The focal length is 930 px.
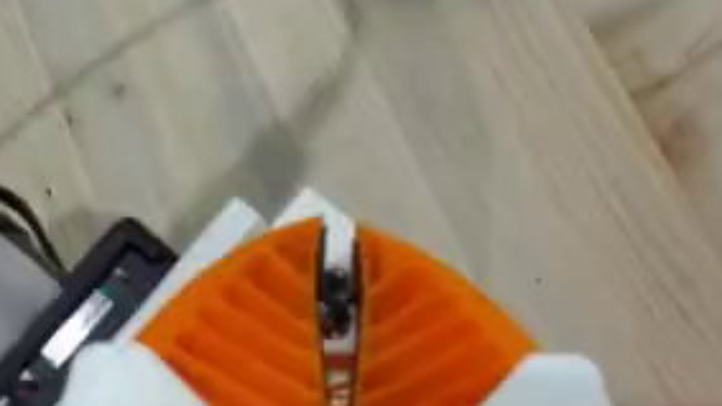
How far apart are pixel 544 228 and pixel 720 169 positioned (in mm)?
69

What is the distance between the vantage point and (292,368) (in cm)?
13.4

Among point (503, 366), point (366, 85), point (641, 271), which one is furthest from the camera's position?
point (366, 85)

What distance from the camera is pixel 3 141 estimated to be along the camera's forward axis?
402 millimetres

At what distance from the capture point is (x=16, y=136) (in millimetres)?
401

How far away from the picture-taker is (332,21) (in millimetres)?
395

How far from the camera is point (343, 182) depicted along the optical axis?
0.378m

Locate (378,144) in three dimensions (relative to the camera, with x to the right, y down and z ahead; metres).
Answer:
(0.007, -0.024, 0.380)

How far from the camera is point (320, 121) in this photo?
0.386 meters

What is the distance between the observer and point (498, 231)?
366 mm

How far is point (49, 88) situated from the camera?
0.405 meters

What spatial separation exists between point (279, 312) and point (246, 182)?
244mm

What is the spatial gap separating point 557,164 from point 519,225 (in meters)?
0.029

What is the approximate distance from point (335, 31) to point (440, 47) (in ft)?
0.145

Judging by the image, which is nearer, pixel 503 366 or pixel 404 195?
pixel 503 366

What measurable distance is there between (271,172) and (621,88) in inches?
5.60

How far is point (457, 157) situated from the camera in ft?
1.229

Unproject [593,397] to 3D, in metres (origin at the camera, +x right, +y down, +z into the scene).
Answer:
(0.031, 0.026, 0.127)

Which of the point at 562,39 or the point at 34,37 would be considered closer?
the point at 562,39

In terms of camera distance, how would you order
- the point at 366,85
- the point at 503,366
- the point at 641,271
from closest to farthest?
1. the point at 503,366
2. the point at 641,271
3. the point at 366,85

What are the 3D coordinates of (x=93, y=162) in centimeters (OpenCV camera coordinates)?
(-11.5, -1.7, 39.4)

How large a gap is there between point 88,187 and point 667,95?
238mm

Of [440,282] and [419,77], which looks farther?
[419,77]
